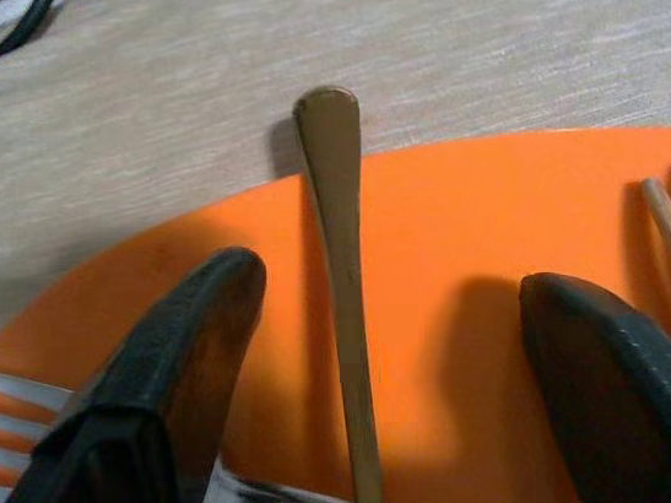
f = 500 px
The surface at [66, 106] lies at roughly 21.2 cm from the camera.
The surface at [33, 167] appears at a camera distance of 19.0 cm.
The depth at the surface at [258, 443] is 9.9 cm.
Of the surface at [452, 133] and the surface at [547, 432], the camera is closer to the surface at [547, 432].
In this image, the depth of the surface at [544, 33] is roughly 17.1 cm.
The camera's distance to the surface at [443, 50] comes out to 17.7 cm.
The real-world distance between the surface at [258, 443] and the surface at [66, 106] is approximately 18.2 cm.
